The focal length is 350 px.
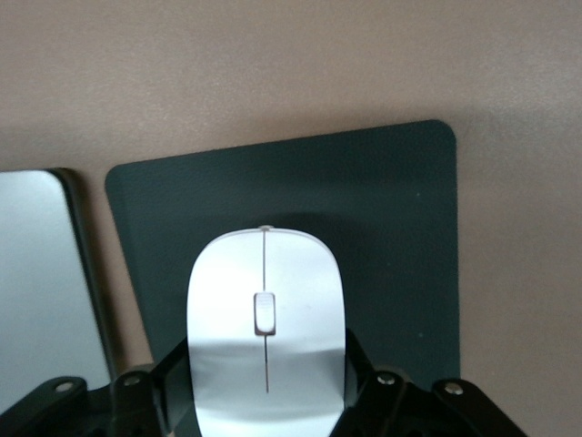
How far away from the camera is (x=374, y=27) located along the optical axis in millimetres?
147

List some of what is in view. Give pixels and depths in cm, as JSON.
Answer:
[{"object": "white mouse", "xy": [265, 272], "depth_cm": 12.5}]

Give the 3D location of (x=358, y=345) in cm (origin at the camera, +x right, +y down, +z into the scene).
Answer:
(2.6, 4.9, 14.1)

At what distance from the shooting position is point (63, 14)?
0.15 m

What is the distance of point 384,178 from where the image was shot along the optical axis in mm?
162

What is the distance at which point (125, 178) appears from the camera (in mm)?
164

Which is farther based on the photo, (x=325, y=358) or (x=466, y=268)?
(x=466, y=268)

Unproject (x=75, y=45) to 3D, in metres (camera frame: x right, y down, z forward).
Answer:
(-0.094, -0.076, 0.149)

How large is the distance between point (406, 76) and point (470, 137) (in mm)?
40

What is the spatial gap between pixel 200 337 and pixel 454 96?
0.474 ft

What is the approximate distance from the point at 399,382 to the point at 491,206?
0.325 feet

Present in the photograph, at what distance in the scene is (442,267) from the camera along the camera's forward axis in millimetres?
173

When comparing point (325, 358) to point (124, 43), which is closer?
point (325, 358)

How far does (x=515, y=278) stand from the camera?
0.572 ft

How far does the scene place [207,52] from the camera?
0.15 metres

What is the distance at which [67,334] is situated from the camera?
0.569ft

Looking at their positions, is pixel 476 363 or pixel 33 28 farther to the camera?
pixel 476 363

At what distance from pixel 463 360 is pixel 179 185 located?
171 mm
